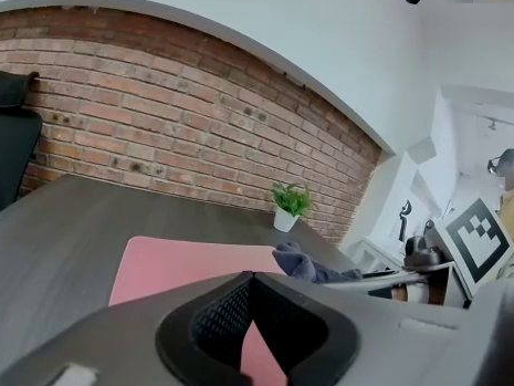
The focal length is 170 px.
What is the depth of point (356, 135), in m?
0.971
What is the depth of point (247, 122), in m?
0.695
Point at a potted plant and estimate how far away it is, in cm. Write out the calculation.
Position in the image: (292, 198)
Edge pixels: (278, 207), (308, 207)
Size in pixels = 308 - 278 = 30 px
Real size ~ 13.3 cm
Depth = focal length * real size / size in pixels = 170 * 13.3 / 30 = 75.4 cm
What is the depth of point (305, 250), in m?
0.614
